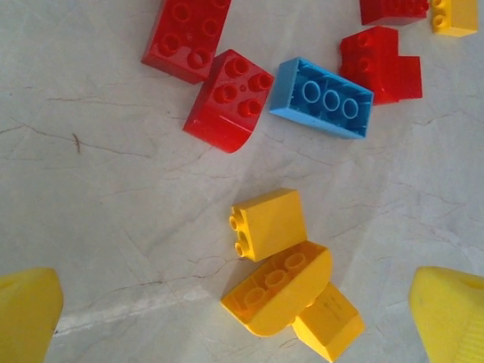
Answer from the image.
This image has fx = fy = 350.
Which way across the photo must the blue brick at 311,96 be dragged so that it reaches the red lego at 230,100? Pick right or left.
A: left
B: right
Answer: A: left
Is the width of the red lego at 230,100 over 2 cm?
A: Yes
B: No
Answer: A: Yes
